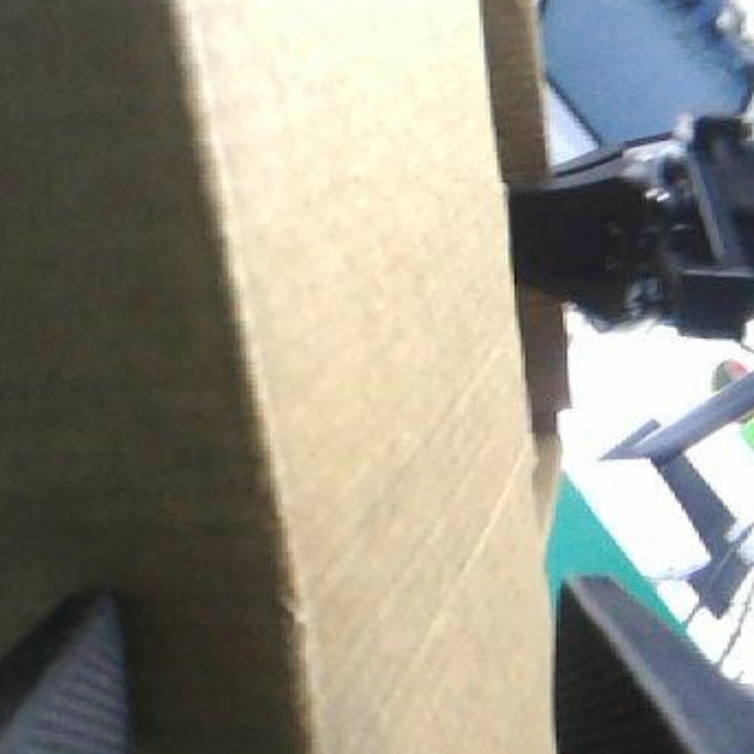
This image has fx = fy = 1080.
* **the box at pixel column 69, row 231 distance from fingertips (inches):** 2.2
